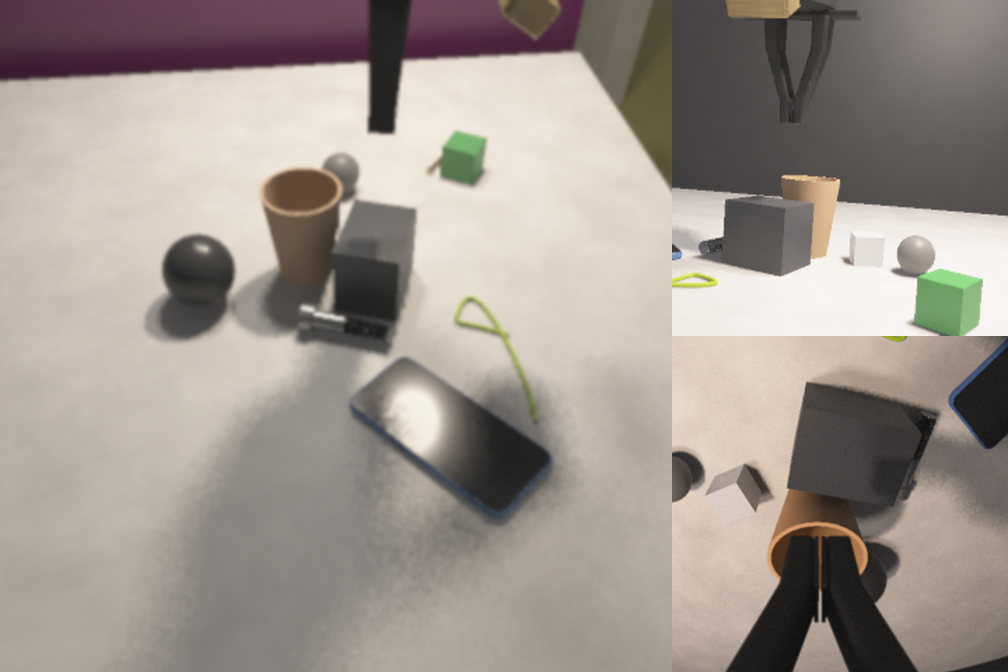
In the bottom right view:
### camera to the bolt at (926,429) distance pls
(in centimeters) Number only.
24.2

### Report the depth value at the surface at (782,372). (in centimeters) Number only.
22.3

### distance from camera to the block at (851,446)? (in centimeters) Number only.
19.0

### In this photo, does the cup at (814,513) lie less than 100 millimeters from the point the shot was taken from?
No

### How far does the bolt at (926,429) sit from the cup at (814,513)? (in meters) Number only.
0.119

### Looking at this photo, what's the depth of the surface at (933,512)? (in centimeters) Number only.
31.8

